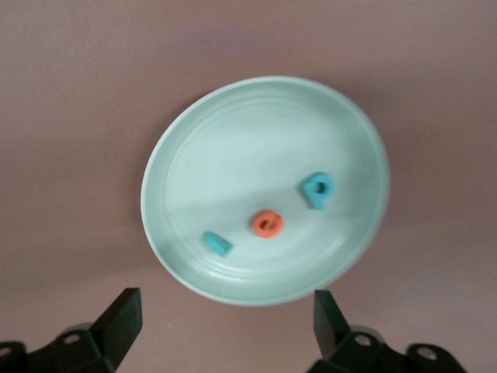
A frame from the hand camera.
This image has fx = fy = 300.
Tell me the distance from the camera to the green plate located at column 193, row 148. About 23.5 centimetres.
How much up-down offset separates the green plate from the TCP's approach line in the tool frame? Up: 8.2 centimetres.
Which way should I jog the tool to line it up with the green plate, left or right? Left.
